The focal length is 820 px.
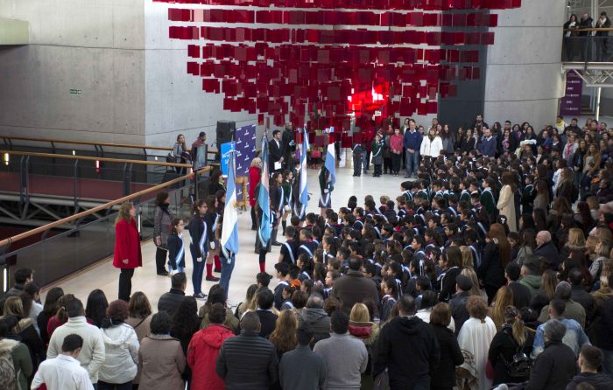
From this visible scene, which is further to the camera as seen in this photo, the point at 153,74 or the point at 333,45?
the point at 153,74

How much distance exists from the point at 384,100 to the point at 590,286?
3698 mm

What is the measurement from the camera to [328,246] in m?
10.0

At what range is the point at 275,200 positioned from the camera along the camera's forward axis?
1411 centimetres

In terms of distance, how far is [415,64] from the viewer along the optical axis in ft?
19.5

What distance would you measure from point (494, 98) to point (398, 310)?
1929 cm

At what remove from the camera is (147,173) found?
57.0 feet

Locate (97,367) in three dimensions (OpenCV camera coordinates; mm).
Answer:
(-1612, 1335, 6352)

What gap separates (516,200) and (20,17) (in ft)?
41.3

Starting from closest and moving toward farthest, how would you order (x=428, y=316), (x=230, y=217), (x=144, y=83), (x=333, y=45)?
(x=333, y=45)
(x=428, y=316)
(x=230, y=217)
(x=144, y=83)

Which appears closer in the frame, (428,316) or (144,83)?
(428,316)

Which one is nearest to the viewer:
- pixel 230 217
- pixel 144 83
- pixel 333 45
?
pixel 333 45

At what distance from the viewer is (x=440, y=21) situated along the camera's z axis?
5.43 meters

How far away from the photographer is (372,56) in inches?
221

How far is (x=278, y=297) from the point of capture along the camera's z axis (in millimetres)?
7902

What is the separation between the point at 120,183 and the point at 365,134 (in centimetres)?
1173

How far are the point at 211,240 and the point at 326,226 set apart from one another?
189 centimetres

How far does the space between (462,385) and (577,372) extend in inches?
44.8

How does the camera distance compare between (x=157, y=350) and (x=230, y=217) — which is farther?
(x=230, y=217)

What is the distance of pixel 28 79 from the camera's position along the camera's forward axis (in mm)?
19969

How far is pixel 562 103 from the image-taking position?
34.8 meters

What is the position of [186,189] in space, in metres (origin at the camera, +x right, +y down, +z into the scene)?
(-2.26, -0.11, 15.44)

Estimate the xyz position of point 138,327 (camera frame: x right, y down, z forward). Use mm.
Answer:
(-1396, 1104, 6848)
